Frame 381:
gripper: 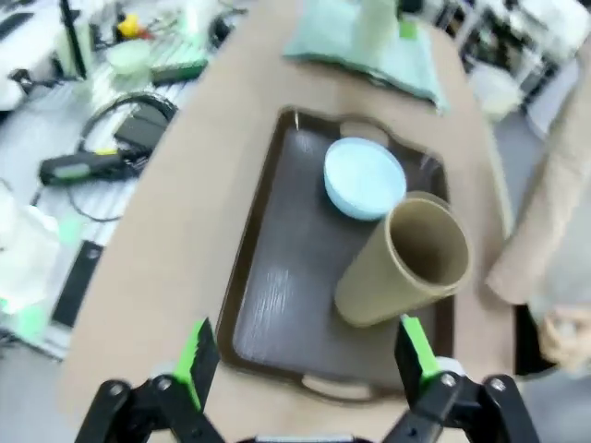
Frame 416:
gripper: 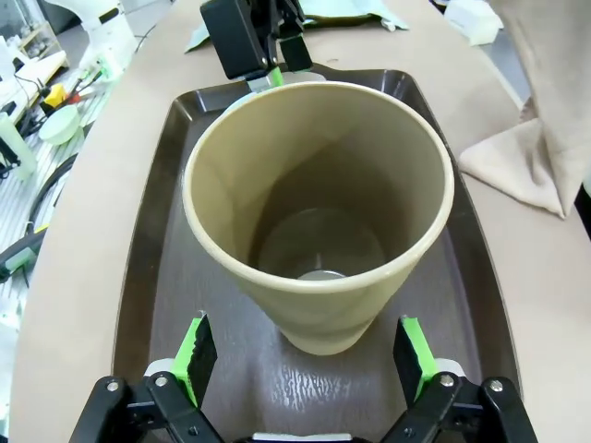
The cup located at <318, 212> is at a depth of 19.0cm.
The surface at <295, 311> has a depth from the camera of 10.2cm.
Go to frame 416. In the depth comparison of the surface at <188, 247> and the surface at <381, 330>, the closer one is the surface at <381, 330>.
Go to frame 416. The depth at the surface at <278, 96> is 12.5cm.
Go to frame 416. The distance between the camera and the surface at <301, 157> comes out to 15.4cm.
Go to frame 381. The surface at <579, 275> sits 36.3cm from the camera.
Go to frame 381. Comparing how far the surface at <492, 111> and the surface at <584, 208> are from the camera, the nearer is the surface at <584, 208>.
